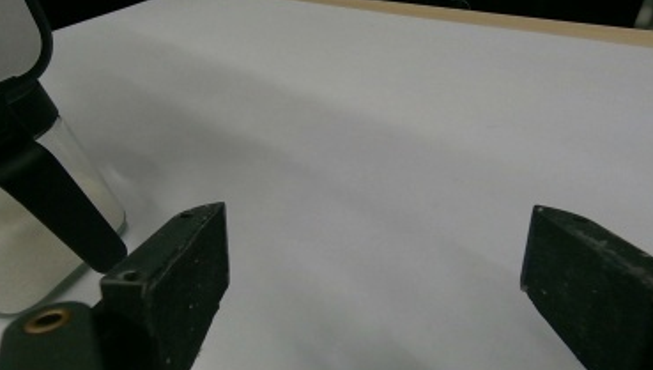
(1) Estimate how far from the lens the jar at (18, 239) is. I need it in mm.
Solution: 158
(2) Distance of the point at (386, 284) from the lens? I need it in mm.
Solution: 161
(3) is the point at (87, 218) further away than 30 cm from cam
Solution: No
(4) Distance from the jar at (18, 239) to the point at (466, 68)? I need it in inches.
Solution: 11.7
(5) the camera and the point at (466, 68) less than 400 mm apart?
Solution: Yes
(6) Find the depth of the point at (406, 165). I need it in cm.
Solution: 21.9
